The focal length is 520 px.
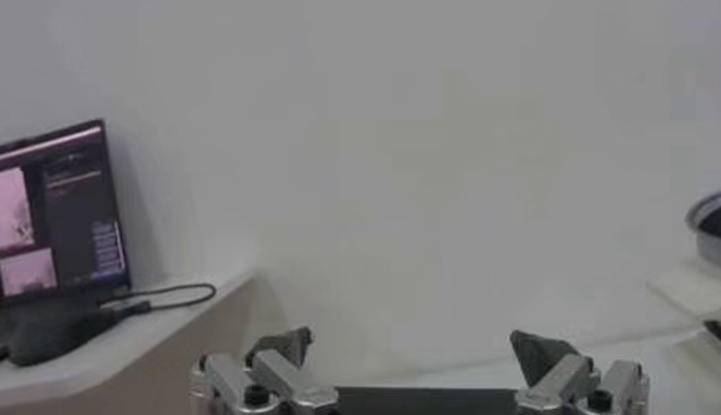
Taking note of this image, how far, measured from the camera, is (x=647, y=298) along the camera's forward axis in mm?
650

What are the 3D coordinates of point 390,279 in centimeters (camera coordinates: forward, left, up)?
(73.3, -4.3, -10.1)

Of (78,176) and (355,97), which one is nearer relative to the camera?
(355,97)

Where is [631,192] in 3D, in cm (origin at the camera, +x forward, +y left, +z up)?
(64.5, -34.7, 1.9)

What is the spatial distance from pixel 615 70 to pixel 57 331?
69.7 centimetres

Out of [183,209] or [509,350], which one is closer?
[509,350]

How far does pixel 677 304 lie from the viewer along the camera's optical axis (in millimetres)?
309

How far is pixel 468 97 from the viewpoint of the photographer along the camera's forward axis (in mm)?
682

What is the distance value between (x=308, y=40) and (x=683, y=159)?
515 mm

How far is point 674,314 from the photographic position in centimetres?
64.0

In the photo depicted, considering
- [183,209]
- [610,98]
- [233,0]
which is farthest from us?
[183,209]

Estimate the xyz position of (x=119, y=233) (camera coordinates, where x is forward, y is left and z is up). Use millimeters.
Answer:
(789, 354, -39)

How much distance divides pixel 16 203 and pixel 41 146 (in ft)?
0.324

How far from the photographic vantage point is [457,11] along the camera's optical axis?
0.673 metres

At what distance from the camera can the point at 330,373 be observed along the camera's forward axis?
77.0 centimetres

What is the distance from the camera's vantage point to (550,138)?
0.662 metres

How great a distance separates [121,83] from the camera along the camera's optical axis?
0.803 metres

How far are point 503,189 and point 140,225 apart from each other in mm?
547

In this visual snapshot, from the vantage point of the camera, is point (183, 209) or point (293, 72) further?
point (183, 209)

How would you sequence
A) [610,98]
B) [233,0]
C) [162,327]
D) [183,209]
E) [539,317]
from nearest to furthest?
[162,327], [610,98], [539,317], [233,0], [183,209]

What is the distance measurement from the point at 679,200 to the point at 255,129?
0.576 m

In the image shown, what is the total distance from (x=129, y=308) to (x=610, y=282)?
60.0 centimetres

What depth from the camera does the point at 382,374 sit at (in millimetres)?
750
